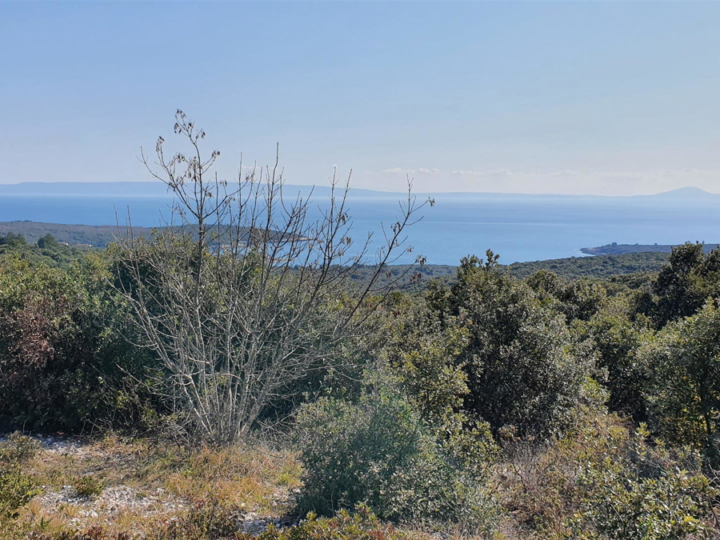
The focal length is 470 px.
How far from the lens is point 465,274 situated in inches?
531

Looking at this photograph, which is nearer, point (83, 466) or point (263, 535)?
point (263, 535)

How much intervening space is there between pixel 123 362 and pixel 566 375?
306 inches

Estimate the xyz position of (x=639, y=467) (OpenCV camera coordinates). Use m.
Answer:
(2.95, 2.09, 5.01)

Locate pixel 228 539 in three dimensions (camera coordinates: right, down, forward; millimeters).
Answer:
(-1253, 2559, 4394)

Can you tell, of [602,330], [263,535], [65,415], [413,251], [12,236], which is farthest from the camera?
[12,236]

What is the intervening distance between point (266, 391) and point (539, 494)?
3.90 meters

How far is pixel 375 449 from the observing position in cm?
488

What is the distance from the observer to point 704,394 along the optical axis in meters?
6.12

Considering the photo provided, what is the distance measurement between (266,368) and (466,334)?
134 inches

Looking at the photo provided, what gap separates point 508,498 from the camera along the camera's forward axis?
5.58 m

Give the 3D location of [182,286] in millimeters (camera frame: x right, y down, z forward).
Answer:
(-2601, 235, 6765)

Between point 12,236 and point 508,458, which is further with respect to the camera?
point 12,236

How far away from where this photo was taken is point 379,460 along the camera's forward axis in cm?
476

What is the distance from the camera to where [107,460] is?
694 cm

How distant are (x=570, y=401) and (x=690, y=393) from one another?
6.47 feet

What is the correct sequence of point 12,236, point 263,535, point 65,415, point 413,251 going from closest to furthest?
point 263,535
point 413,251
point 65,415
point 12,236

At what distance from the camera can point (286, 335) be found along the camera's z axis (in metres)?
7.43

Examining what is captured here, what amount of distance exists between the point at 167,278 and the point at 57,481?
115 inches

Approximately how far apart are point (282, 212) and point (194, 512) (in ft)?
12.4

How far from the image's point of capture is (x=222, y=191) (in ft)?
21.2

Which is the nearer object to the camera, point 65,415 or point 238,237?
point 238,237

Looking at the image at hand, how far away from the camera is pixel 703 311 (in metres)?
6.71
